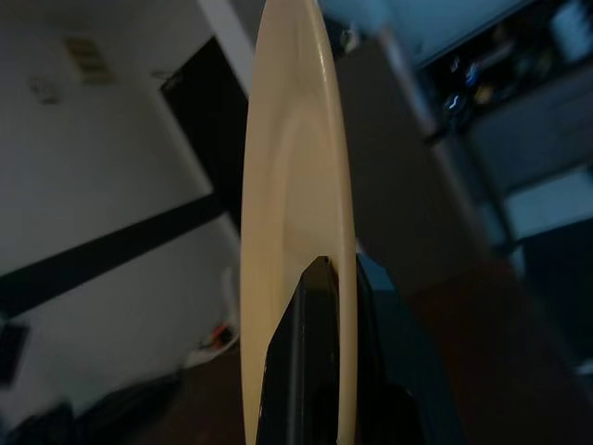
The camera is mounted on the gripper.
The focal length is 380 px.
Q1. Work out whether the point at <269, 182> or the point at <274, 372> is the more distant one. Answer in a sentence.
A1. Of the two, the point at <269, 182> and the point at <274, 372>, the farther is the point at <269, 182>.

Q2. How far does the point at <267, 164> sit from the point at <322, 367>? Answer in a sentence.
A2. As the crow flies, the point at <322, 367> to the point at <267, 164> is 12.8 cm.

Q3. what depth is the point at <311, 298> at
Answer in a sentence.
A3. The distance from the camera to the point at <311, 298> comes out to 7.7 cm.

Q4. How far from the point at <269, 182> is the point at <311, 298>? Answer in a sentence.
A4. The point at <311, 298> and the point at <269, 182> are 11.2 cm apart.

Q5. which one closer to camera, the point at <283, 198> or the point at <322, 367>? Answer in a sentence.
A5. Of the point at <283, 198> and the point at <322, 367>, the camera is closer to the point at <322, 367>.

Q6. how far away is the point at <380, 298> from the camera in this shot
Answer in a sentence.
A6. The camera sees the point at <380, 298> at a depth of 7.9 cm.

Q7. For this image, determine the depth of the point at <267, 164>. Answer in a sentence.
A7. Measured from the camera, the point at <267, 164> is 18.1 cm away.

Q8. Not the pixel distance, the real one: how far is the point at <274, 372> from the point at <283, 198>? Answer in a sentence.
A8. The actual distance between the point at <274, 372> and the point at <283, 198> is close to 10.8 cm.

